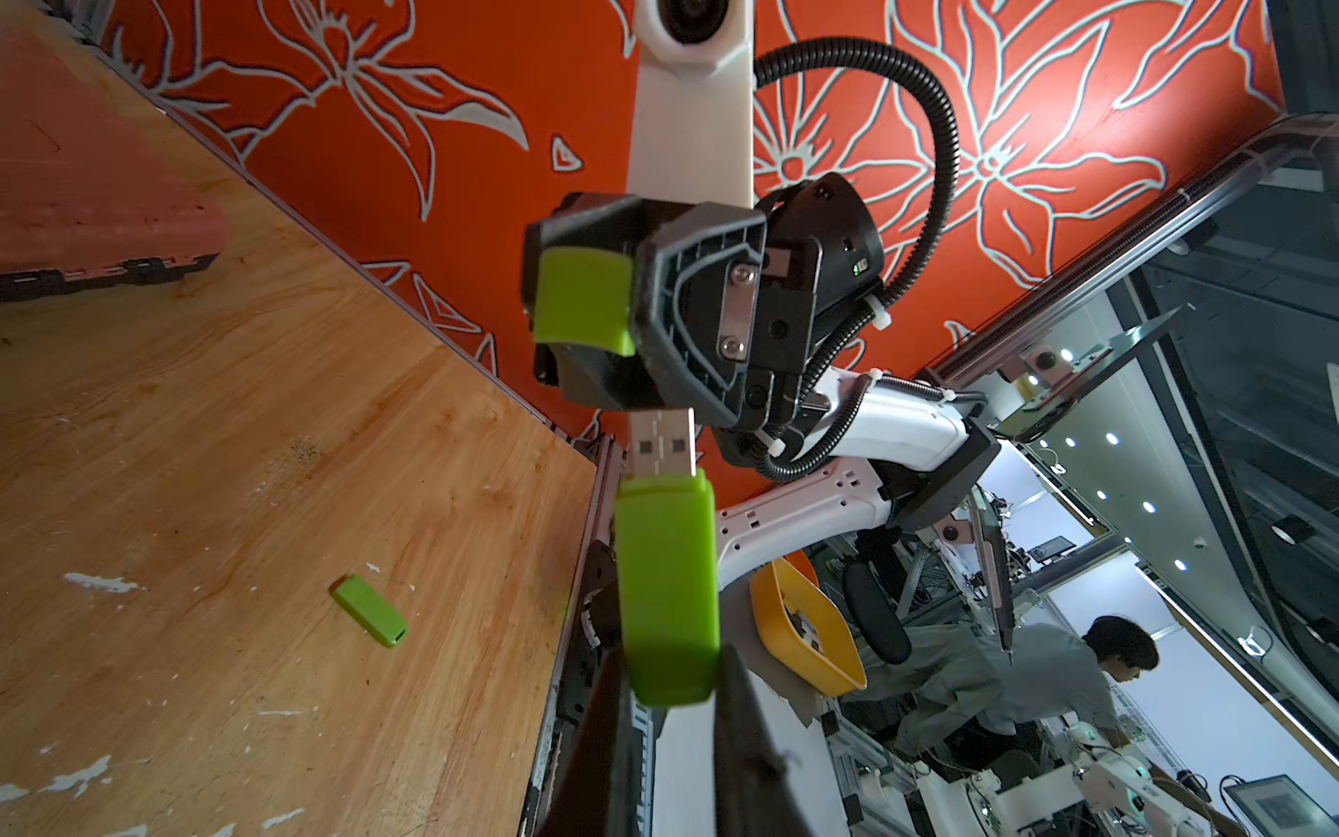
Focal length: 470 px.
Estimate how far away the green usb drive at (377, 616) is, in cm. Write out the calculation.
Actual size: about 5.9 cm
Edge pixels: (340, 582), (402, 639)
Apparent size = sqrt((402 - 340)^2 + (639 - 582)^2) = 84 px
Depth = focal length * actual size / apparent size = 470 * 5.9 / 84 = 33.0 cm
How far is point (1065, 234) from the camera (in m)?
0.63
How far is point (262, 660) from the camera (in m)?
0.29
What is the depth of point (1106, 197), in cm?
60.6
